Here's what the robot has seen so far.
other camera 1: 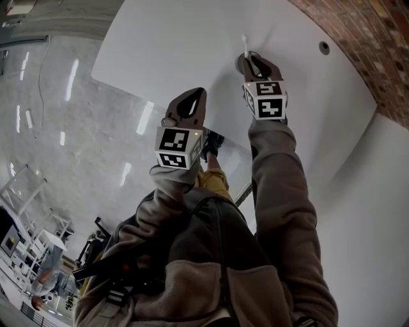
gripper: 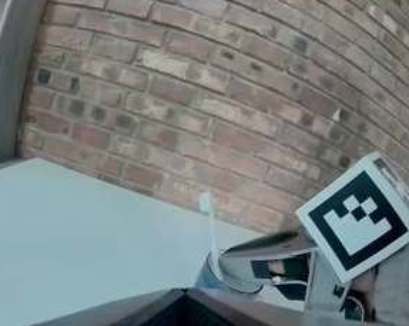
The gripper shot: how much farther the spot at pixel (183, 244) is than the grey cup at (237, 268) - 21.9 cm.
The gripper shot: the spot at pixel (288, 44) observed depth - 50.7 cm.
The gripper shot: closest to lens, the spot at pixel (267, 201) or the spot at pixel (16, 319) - The spot at pixel (16, 319).
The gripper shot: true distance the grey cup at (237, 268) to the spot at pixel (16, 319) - 25.4 cm.
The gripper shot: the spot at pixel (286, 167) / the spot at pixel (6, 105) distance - 75.6 cm.
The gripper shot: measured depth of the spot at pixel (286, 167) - 57.8 cm.
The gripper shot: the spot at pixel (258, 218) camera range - 60.7 cm.
